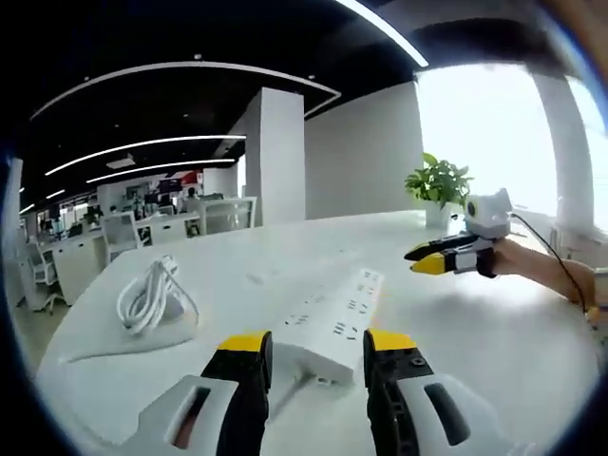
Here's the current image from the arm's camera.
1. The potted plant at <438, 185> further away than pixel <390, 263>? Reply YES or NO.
YES.
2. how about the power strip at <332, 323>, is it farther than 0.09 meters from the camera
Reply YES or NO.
YES.
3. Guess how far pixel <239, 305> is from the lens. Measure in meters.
Approx. 0.236 meters.
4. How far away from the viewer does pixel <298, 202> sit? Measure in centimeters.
Approx. 262.5 centimeters.
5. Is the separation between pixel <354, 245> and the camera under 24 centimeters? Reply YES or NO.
NO.
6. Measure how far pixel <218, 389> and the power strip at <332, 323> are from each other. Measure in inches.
Approx. 5.5 inches.
